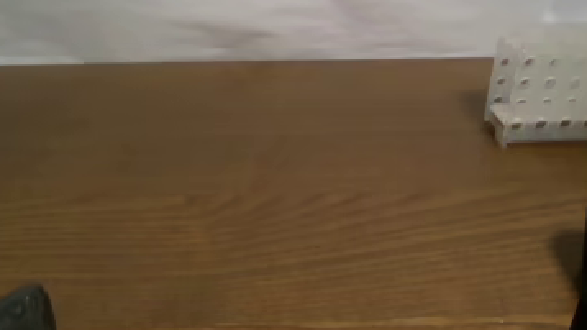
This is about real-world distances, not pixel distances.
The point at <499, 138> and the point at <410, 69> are 16.0 centimetres apart.
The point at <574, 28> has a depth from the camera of 44.7 centimetres.
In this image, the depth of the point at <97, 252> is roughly 36.9 centimetres.
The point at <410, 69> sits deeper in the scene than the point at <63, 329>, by 27.5 centimetres.
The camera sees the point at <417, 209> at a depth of 39.7 centimetres.
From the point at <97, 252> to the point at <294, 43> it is 34.8 centimetres.
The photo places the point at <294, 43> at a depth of 61.9 centimetres.
